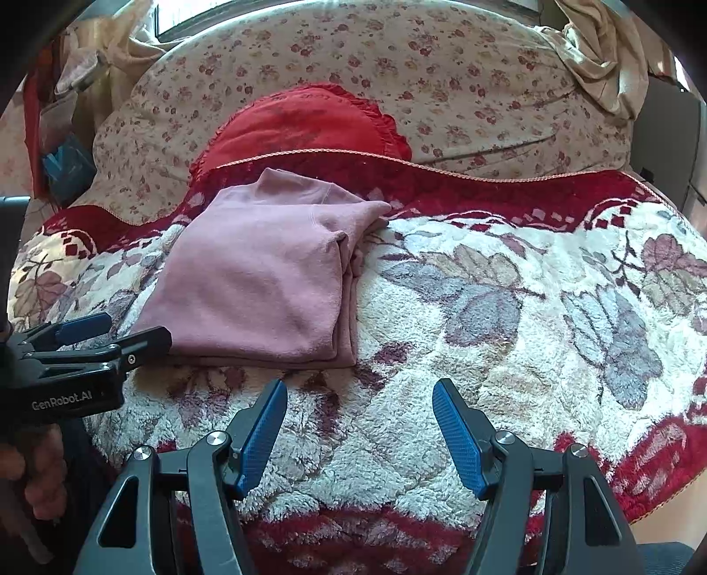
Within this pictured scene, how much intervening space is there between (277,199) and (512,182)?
15.48 inches

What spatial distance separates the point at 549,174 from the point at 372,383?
58.7 centimetres

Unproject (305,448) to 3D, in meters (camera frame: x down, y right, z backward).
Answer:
(0.077, -0.028, -0.140)

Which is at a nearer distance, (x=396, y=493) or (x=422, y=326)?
(x=396, y=493)

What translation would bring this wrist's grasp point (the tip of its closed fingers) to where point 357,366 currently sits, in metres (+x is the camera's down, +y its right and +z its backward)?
(-0.002, 0.000, -0.044)

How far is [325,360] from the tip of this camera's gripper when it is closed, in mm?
47

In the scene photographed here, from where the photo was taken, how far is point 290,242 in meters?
0.208

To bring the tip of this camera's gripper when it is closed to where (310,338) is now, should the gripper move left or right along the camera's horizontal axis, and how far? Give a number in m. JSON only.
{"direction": "left", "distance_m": 0.029}

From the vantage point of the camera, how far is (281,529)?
107 mm

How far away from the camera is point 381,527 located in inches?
4.27

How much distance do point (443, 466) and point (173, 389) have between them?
189 mm

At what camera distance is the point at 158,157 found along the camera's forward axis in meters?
0.474

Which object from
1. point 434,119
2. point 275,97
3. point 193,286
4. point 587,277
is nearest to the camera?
point 193,286

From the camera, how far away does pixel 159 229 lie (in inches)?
14.65

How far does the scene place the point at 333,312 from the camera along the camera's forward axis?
176mm

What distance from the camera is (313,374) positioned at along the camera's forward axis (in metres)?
0.172

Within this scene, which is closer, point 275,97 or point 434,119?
point 275,97

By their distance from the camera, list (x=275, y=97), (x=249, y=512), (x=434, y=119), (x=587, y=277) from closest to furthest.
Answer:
(x=249, y=512) < (x=587, y=277) < (x=275, y=97) < (x=434, y=119)

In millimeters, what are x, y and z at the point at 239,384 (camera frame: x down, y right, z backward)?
(48, -77, -166)

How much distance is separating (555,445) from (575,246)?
29.0 centimetres

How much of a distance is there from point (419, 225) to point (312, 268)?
0.173 metres

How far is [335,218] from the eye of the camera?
9.02 inches

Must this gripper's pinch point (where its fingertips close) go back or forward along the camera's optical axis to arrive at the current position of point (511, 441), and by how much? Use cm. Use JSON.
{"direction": "back", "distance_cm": 6.0}

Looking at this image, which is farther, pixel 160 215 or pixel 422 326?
pixel 160 215

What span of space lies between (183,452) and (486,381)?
0.548 feet

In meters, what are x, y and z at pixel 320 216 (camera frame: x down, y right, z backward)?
(-0.086, -0.032, -0.234)

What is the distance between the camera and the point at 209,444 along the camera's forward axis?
68 mm
